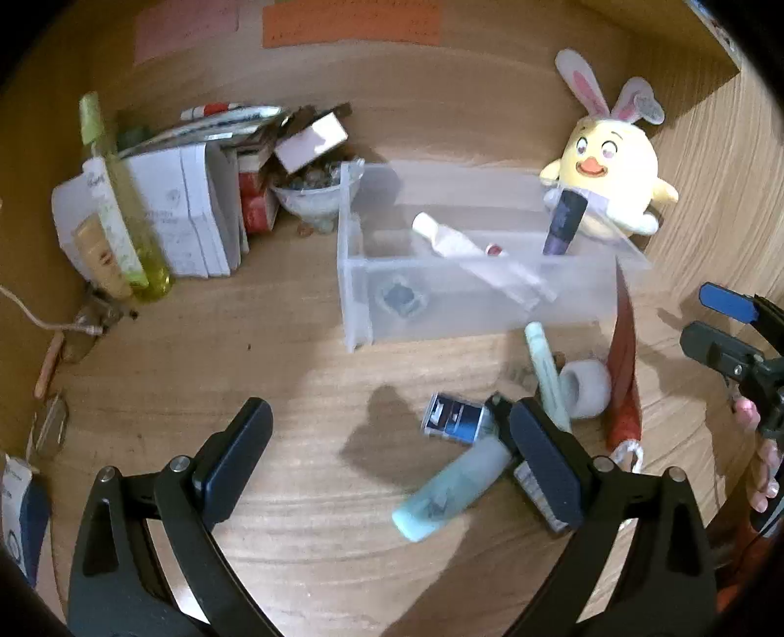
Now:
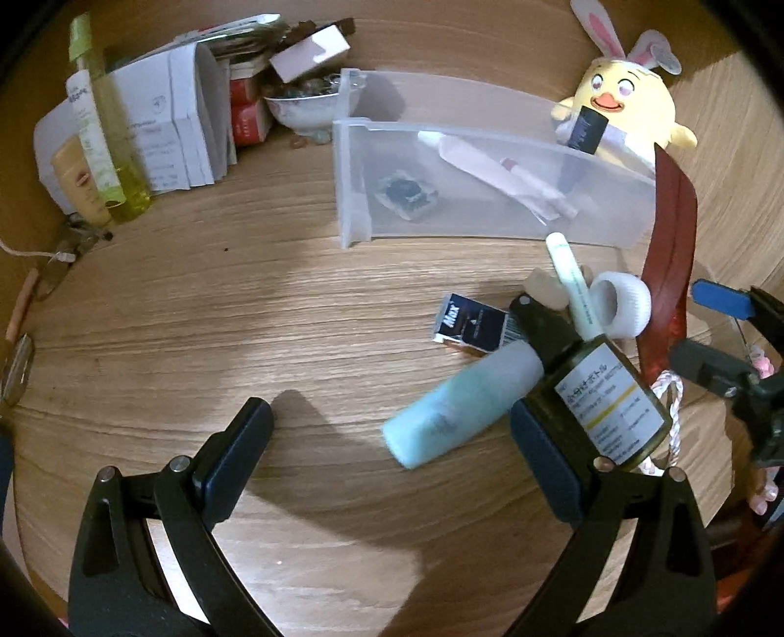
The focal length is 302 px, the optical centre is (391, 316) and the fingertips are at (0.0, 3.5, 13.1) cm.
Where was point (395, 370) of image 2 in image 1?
[392, 457]
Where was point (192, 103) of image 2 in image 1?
[206, 203]
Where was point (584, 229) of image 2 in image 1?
[565, 307]
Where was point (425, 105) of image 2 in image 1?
[418, 189]
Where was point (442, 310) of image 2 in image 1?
[430, 407]
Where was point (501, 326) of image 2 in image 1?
[477, 420]
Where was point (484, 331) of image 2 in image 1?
[463, 424]
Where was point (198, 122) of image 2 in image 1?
[213, 220]
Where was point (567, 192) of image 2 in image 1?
[548, 275]
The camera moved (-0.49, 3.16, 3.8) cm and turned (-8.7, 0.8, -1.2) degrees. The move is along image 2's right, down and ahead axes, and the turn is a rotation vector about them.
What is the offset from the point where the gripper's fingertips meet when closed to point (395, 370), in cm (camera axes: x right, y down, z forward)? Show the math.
Same point in image 1: (392, 457)
Lens distortion: too large to triangulate
Depth ≈ 13.2 cm
Right of the camera = (x - centre x) · depth / focal length = (395 - 391) · 13.2 / 302 = 0.2 cm
Down from the camera = (y - centre y) · depth / focal length = (370 - 316) · 13.2 / 302 = 2.4 cm
From the fingertips = (right, down, depth) - fingertips = (0.2, 2.4, 13.2) - (0.0, 3.5, 13.1) = (0.2, -1.1, 0.1) cm
Is that point where the fingertips would close? maybe
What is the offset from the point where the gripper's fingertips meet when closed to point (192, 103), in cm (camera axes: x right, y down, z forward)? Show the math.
Same point in image 1: (206, 203)
Lens distortion: too large to triangulate
Depth ≈ 14.2 cm
Right of the camera ≈ -14.6 cm
Down from the camera ≈ -15.7 cm
From the fingertips = (right, down, depth) - fingertips = (-14.6, -15.7, 14.2) - (0.0, 3.5, 13.1) = (-14.6, -19.2, 1.1) cm
Is that point where the fingertips would close? no
